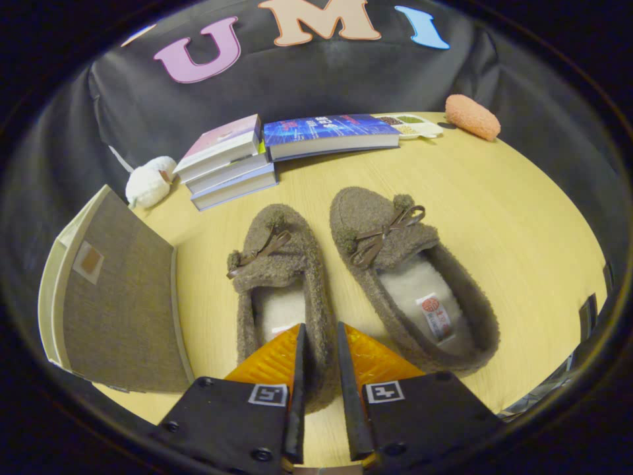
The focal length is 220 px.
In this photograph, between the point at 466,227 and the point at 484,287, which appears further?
the point at 466,227

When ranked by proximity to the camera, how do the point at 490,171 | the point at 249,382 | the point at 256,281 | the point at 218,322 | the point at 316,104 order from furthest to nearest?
the point at 316,104 → the point at 490,171 → the point at 218,322 → the point at 256,281 → the point at 249,382

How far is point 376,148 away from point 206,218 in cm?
36.7

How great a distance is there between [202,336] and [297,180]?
32.2cm

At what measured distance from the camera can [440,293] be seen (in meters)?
0.170

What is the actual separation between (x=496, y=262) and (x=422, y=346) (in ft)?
0.594

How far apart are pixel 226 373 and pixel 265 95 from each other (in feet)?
2.720

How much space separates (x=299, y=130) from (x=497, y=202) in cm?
40.0

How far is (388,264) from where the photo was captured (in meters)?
0.165

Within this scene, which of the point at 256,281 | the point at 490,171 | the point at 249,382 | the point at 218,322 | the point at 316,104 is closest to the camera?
the point at 249,382

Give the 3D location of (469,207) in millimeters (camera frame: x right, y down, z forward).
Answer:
(233, -56, 270)

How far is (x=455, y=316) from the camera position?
0.153 meters

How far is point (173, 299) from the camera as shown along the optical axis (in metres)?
0.246

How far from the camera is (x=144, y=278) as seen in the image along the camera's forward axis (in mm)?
202

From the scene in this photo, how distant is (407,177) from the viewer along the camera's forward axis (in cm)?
33.4

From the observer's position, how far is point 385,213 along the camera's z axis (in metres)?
0.202

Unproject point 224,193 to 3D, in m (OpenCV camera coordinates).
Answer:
(-0.170, -0.094, 0.367)

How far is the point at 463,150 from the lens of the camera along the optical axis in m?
0.376

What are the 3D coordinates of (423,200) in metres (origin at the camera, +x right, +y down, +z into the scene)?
(0.161, -0.066, 0.294)

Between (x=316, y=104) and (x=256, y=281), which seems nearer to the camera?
(x=256, y=281)

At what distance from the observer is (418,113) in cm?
56.4

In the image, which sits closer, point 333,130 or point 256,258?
point 256,258

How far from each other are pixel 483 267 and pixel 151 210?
26.94 inches
